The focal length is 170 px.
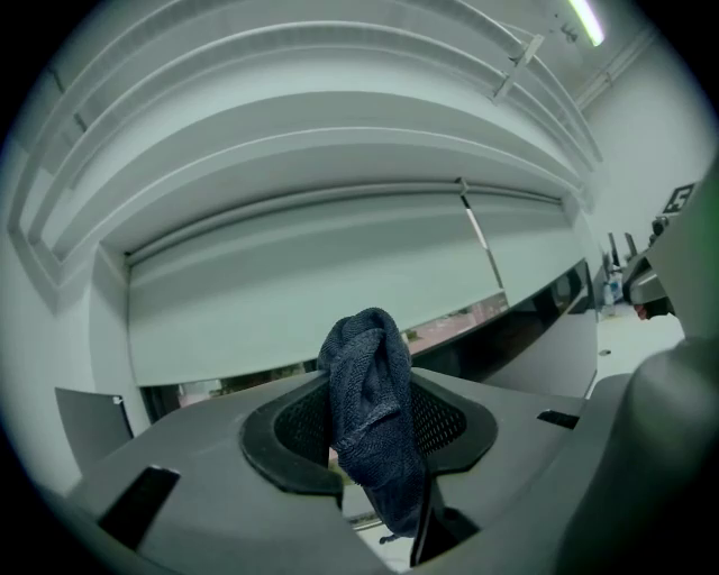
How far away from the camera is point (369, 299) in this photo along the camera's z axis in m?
0.581

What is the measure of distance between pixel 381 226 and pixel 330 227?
0.199 meters

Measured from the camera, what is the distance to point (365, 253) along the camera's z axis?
61.7 centimetres

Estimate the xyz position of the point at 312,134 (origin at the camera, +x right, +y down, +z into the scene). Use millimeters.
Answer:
(-172, -519, 449)

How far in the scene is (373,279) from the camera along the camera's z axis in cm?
59.9

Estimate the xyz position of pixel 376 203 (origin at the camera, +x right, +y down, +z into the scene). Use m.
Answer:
(0.056, -0.352, 0.677)

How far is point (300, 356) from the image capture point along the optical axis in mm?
501

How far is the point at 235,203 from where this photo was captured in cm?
53.7

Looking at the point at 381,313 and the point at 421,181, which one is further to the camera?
the point at 421,181

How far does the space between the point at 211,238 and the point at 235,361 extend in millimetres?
483

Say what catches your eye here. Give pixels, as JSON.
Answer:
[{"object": "cloth", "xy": [365, 370]}]

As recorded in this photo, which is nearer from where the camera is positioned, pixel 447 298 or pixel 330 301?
pixel 330 301

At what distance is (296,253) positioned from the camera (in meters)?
0.577

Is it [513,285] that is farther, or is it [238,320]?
[513,285]

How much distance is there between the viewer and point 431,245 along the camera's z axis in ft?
2.207

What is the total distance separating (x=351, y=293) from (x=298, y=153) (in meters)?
0.504

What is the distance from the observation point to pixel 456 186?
0.752m

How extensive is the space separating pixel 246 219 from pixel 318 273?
0.383 meters
